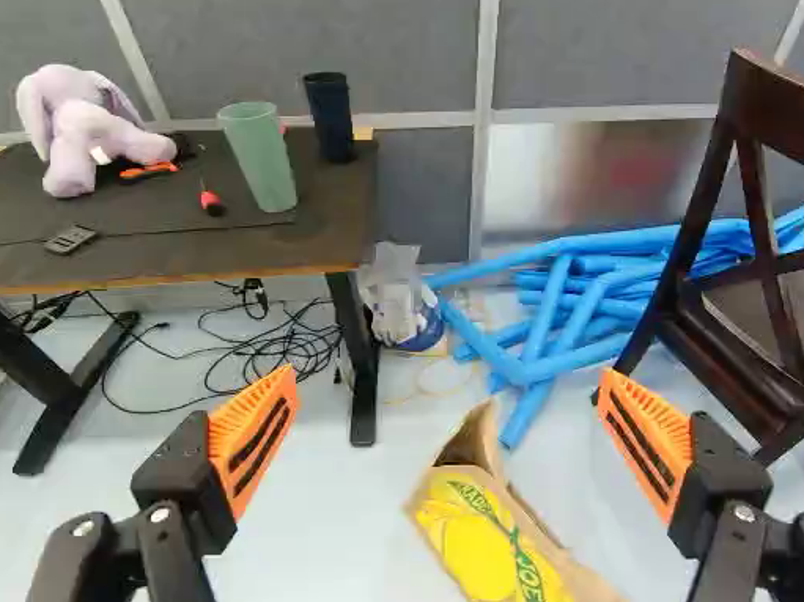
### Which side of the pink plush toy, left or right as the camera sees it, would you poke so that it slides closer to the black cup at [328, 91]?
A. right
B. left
B

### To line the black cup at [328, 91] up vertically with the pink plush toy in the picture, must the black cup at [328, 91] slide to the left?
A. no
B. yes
B

